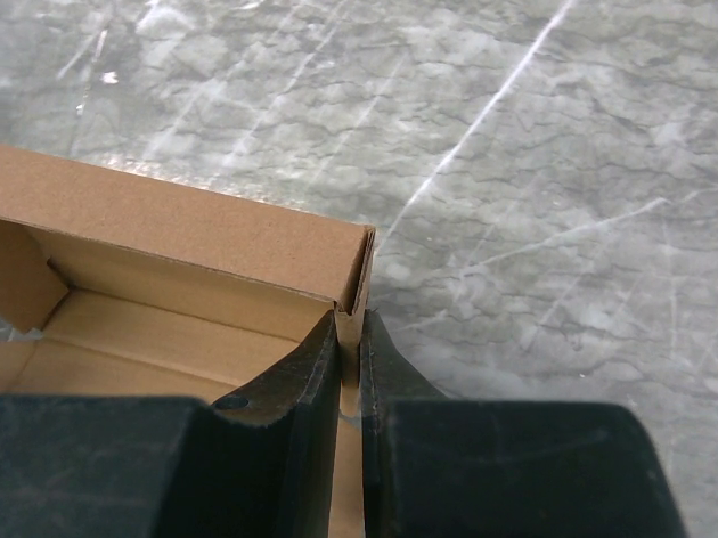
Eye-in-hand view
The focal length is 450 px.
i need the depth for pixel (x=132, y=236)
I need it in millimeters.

109 millimeters

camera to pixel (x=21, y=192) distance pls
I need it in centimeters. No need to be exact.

11 centimeters

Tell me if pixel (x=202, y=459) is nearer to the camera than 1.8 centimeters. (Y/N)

N

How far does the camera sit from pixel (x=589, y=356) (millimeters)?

186 millimeters

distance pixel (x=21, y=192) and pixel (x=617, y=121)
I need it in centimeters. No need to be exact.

22 centimeters

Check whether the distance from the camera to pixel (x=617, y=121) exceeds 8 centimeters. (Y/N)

Y

